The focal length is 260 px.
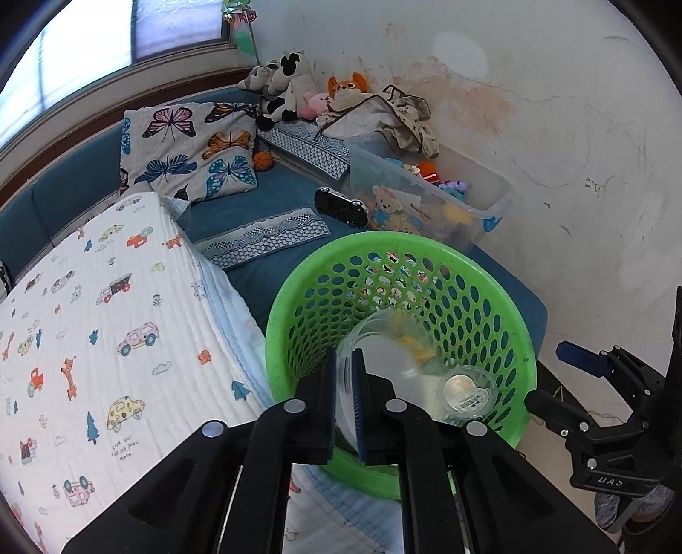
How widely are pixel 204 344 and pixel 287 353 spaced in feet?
0.237

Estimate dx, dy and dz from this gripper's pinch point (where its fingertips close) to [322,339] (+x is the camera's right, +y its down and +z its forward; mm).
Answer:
(-25, 33, 231)

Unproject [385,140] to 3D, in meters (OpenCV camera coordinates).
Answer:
(0.142, -0.467, 0.716)

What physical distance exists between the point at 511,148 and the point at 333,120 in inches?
23.44

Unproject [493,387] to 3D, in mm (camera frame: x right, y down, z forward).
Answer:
(171, 108, 242)

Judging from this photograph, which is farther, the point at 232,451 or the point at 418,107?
the point at 418,107

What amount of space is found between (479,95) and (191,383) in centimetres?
89.2

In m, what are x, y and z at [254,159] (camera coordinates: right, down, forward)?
(-0.353, -0.540, 0.951)

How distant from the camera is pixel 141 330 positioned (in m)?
0.197

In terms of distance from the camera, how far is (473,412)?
0.234 m

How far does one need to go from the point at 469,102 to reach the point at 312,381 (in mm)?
847

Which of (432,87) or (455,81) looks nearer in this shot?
(455,81)

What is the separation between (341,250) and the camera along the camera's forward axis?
26.9 centimetres

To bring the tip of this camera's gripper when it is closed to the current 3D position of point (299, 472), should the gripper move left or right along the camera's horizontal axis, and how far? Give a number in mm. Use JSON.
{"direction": "left", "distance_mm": 28}

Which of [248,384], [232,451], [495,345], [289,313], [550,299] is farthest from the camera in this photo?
[550,299]

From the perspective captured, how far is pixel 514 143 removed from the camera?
1.747ft

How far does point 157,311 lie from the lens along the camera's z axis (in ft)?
0.695

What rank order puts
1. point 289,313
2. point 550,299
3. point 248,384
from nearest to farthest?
1. point 248,384
2. point 289,313
3. point 550,299

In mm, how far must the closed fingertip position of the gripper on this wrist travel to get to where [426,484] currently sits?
87

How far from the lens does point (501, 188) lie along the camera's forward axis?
2.081 ft

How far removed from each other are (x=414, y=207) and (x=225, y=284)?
0.501 meters

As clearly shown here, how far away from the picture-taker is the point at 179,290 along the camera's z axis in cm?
23.0

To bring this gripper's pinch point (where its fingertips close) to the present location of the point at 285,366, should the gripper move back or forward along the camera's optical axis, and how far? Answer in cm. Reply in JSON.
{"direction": "forward", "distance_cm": 6.1}

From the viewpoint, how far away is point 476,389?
263mm

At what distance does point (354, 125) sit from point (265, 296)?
0.624 metres

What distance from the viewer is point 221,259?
2.175 ft
